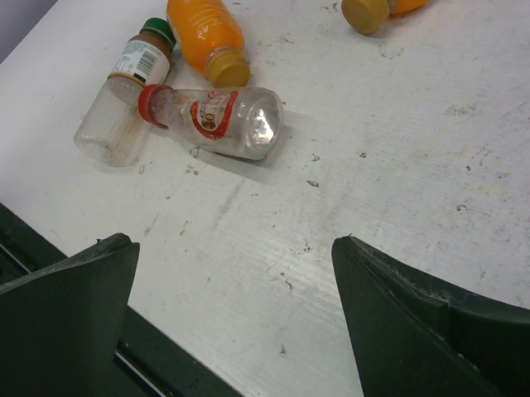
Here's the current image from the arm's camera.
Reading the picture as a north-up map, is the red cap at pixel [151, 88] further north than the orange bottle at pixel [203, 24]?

No

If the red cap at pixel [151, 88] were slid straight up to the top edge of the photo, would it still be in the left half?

Yes

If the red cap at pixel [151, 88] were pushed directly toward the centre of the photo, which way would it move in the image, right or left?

Right

